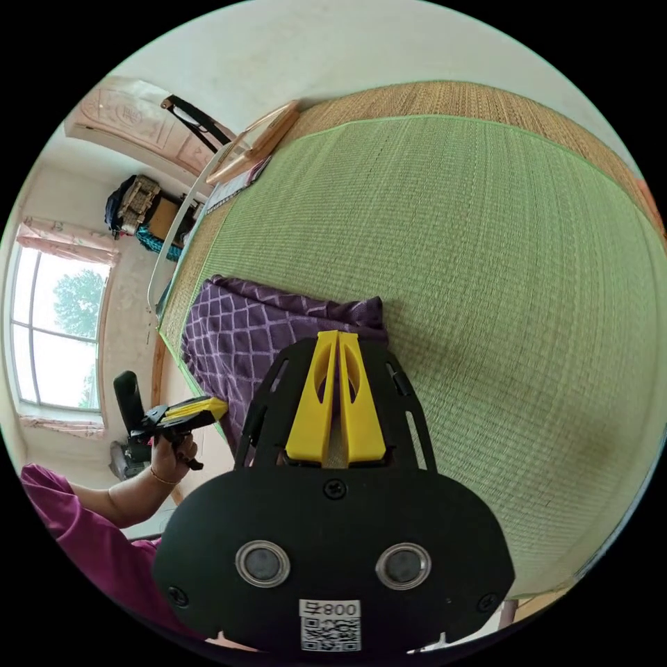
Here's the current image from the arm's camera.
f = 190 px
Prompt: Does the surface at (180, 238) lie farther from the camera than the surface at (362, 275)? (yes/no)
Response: yes

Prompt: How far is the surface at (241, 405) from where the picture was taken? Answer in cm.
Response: 40.1 centimeters

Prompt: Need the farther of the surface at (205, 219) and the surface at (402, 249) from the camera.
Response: the surface at (205, 219)

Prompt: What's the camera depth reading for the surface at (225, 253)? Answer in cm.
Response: 67.9 centimeters

